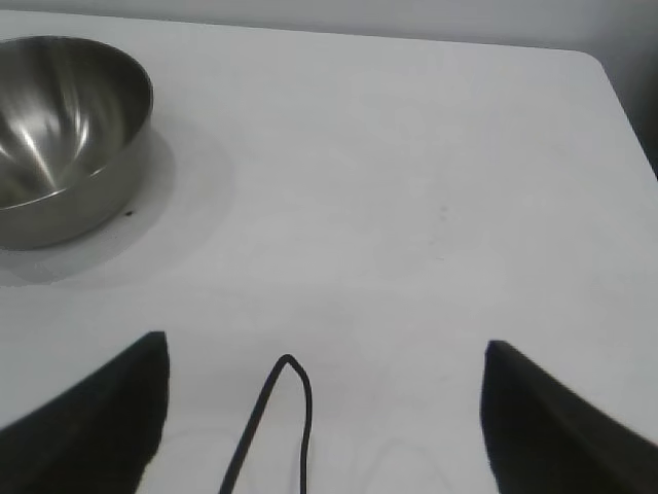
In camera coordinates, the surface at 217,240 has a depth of 43.1cm.
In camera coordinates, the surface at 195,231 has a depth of 43.6cm.
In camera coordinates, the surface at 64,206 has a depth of 36.9cm.
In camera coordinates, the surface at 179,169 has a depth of 48.6cm.
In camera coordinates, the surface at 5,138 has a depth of 47.4cm.
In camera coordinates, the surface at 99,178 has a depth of 37.1cm.
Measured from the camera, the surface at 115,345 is 36.6cm away.
